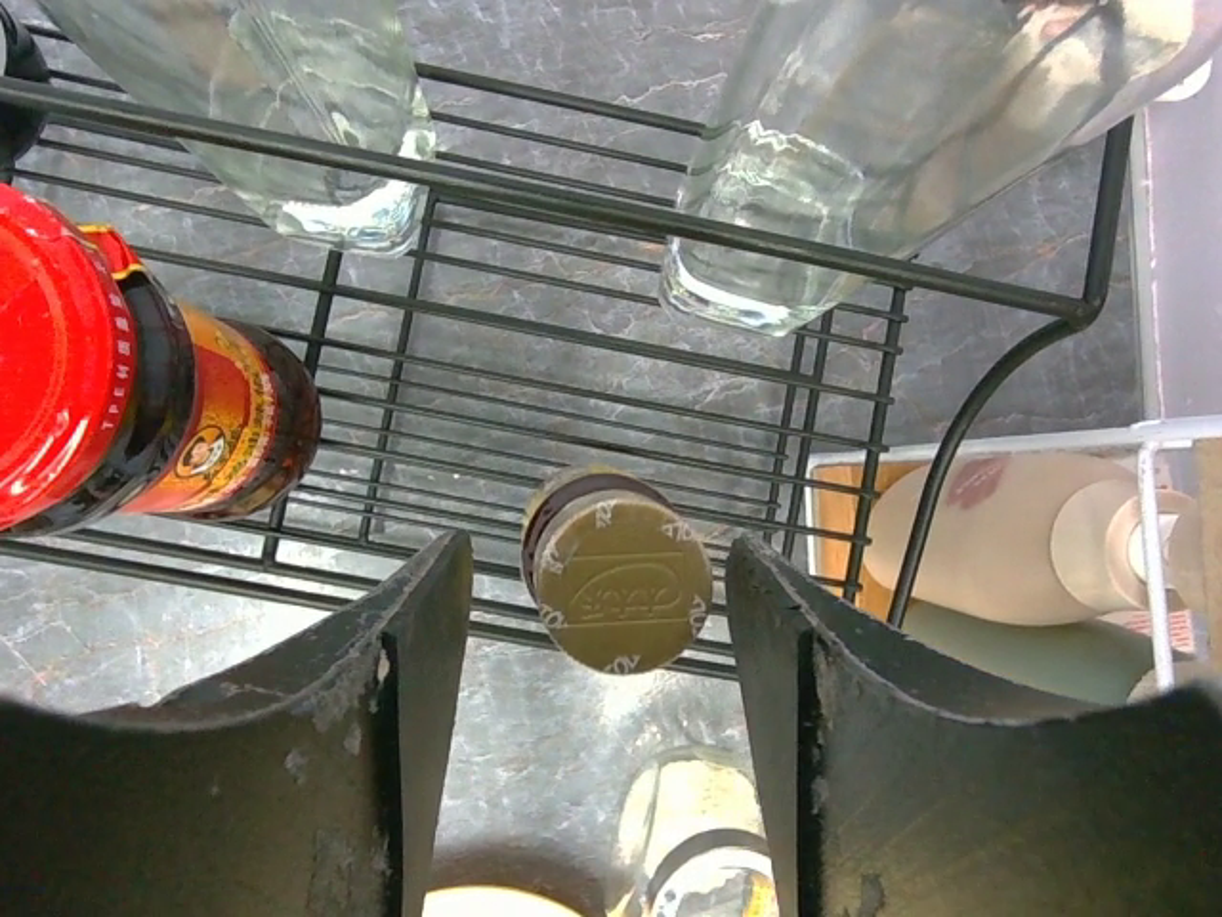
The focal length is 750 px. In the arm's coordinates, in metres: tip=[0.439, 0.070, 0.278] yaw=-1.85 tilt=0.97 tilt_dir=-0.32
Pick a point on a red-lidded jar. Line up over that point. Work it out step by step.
Red-lidded jar: at (142, 405)
Where the gripper would land: (596, 551)
Gap right in the picture ≈ -0.088 m
Gap up in the picture ≈ 0.029 m
Picture right, in the arm's axes = (cos(yaw), sin(yaw)) = (cos(-1.85), sin(-1.85)) = (-0.276, -0.961)
Picture up, in the arm's axes = (-sin(yaw), cos(yaw)) = (0.961, -0.276)
Move = gap right × picture right + gap up × picture up = -0.088 × (-0.276, -0.961) + 0.029 × (0.961, -0.276) = (0.052, 0.077) m
New position = tip + move = (0.439, 0.070) + (0.052, 0.077) = (0.491, 0.147) m
Length of the move = √(0.052² + 0.077²) = 0.093 m
Lined up already (within 0.02 m)? 0.093 ≥ 0.02, so no
